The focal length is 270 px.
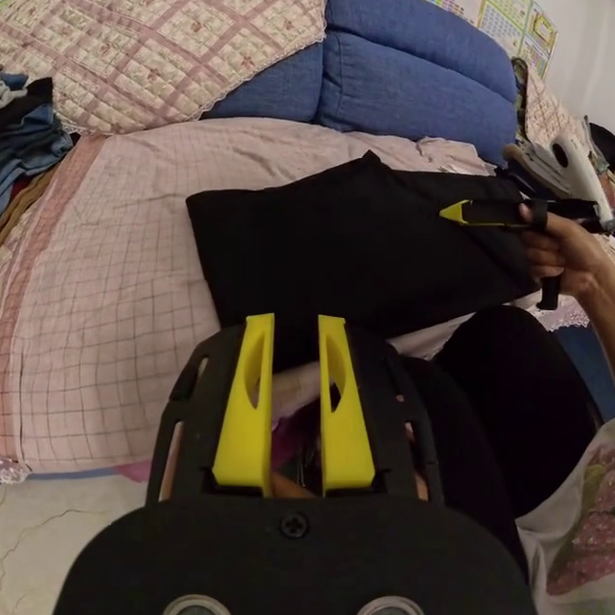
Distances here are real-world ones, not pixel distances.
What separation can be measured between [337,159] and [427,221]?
0.681 meters

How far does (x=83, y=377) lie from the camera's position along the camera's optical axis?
43.4cm

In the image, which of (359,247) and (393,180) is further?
(393,180)

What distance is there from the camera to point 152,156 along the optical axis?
1.098 metres

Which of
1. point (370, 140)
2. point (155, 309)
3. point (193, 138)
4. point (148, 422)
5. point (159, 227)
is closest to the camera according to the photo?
point (148, 422)

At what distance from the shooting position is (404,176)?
1.141 metres

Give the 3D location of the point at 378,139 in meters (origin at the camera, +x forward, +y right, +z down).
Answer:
(1.801, 0.545, -1.281)

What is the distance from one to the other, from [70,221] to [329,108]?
73.04 inches

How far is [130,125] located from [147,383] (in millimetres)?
1745

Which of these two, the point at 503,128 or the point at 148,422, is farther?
the point at 503,128

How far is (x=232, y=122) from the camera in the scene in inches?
57.60

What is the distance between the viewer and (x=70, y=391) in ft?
1.347

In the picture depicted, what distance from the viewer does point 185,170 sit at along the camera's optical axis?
3.387 ft

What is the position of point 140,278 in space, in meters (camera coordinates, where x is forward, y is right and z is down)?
(0.609, -0.425, -0.079)

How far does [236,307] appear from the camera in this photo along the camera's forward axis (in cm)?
59.1

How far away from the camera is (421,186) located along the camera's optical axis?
1.112 m

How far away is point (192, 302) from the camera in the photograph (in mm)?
592

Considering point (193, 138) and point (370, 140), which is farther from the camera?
point (370, 140)

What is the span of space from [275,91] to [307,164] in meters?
0.837

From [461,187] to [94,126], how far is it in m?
2.183

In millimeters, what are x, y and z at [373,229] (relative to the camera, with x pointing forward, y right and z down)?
(853, 215, -257)

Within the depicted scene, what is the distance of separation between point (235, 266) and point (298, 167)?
77.7 centimetres

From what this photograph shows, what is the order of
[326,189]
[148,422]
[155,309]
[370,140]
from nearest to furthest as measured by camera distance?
[148,422] → [155,309] → [326,189] → [370,140]
